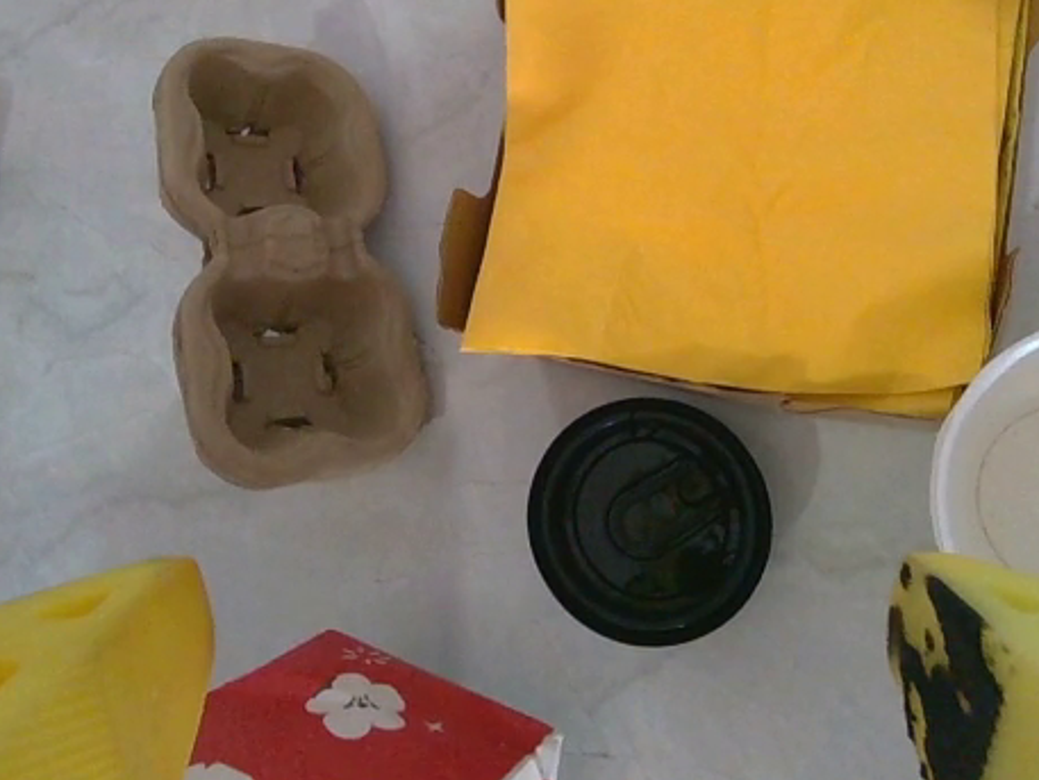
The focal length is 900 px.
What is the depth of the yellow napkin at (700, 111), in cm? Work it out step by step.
True size: about 19.6 cm
Edges: (509, 93), (998, 141)
Size in pixels = sqrt((998 - 509)^2 + (141 - 93)^2) = 491 px
Distance from the camera = focal length * true size / size in pixels = 900 * 19.6 / 491 = 35.9 cm
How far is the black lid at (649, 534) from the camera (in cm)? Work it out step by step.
True size: about 8.9 cm
Edges: (649, 399), (649, 644)
Size in pixels = 644 - 399 = 245 px
Distance from the camera = focal length * true size / size in pixels = 900 * 8.9 / 245 = 32.7 cm
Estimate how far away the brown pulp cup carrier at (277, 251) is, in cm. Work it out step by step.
True size: about 21.3 cm
Edges: (238, 38), (319, 479)
Size in pixels = sqrt((319 - 238)^2 + (479 - 38)^2) = 448 px
Distance from the camera = focal length * true size / size in pixels = 900 * 21.3 / 448 = 42.8 cm
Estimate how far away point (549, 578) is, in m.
0.337
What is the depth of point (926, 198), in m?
0.321
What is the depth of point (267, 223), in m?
0.405
